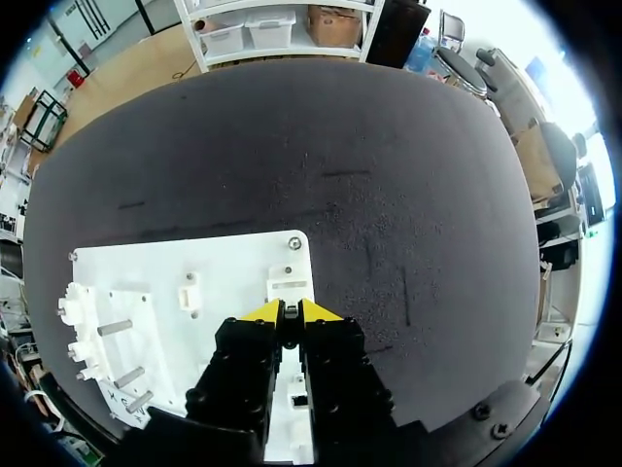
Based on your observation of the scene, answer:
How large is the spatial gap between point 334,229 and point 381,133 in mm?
114

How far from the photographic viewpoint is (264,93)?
0.19 m

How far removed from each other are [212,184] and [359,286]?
0.495 ft

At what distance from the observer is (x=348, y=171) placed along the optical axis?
0.570ft

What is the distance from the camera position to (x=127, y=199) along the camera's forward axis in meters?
0.16

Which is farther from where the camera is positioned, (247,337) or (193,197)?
(193,197)

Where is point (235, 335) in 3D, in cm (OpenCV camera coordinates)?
(-2.4, 4.1, 6.8)

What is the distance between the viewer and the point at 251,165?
17.1 centimetres

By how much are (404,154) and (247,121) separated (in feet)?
0.53

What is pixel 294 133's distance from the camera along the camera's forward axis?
179 millimetres

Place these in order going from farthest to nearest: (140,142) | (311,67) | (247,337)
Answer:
(311,67) > (140,142) > (247,337)

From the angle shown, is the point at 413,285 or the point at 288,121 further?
the point at 288,121

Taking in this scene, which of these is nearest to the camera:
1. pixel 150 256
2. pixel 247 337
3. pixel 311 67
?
pixel 247 337

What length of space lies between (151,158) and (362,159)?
0.22 m

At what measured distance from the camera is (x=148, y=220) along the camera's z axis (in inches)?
6.19

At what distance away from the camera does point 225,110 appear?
182mm

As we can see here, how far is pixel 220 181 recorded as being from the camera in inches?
6.57

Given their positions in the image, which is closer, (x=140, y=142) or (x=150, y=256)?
(x=150, y=256)

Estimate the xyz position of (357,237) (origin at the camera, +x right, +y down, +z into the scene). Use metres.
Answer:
(0.047, 0.008, 0.163)

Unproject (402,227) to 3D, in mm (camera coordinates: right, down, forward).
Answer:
(92, 0, 167)

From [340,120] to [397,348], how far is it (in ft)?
0.74

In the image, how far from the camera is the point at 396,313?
0.15m

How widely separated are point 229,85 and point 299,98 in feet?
0.29
